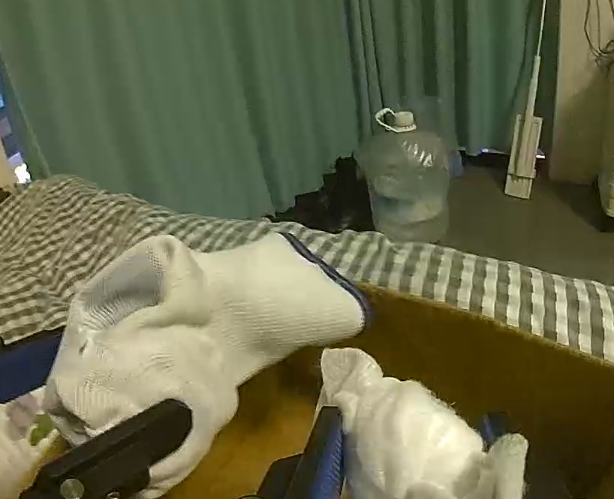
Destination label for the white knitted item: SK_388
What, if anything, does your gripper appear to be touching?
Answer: One of the black jaws appears to be against a white knitted item that looks like a glove.
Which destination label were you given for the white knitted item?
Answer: SK_388
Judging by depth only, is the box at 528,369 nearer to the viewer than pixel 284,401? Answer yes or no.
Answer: yes
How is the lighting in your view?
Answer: The lighting is fairly dim, as in a room with the curtains drawn.
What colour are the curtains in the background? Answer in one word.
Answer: Green
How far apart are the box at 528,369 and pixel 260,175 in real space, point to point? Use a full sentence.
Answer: The actual distance between the box at 528,369 and pixel 260,175 is close to 152.8 centimeters.
